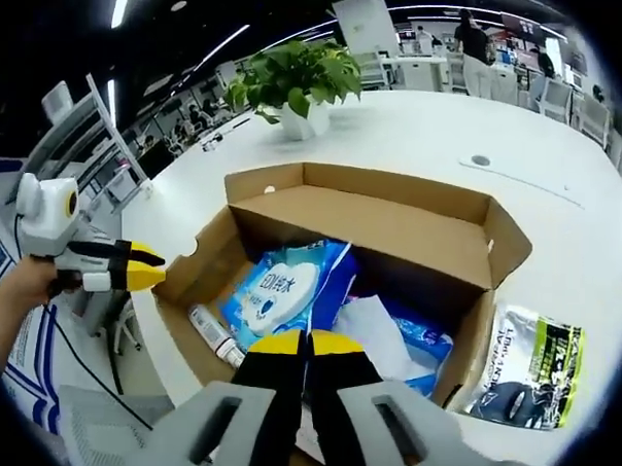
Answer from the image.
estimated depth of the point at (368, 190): 29.8 cm.
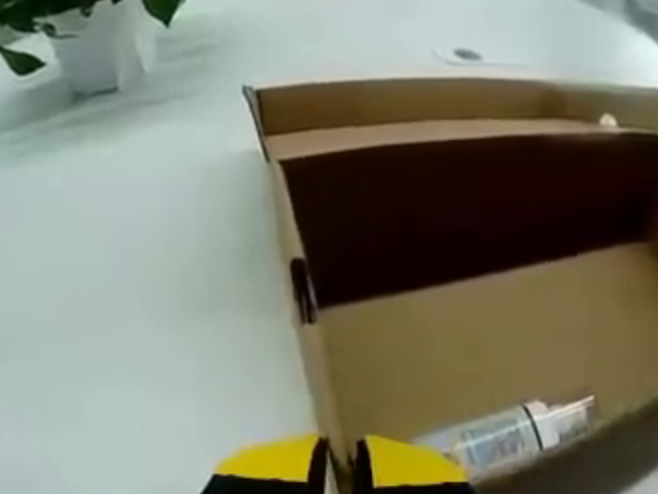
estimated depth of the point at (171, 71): 49.5 cm.
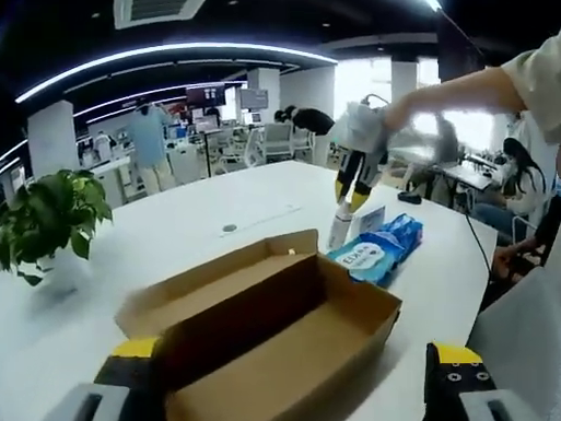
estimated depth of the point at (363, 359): 21.6 cm.
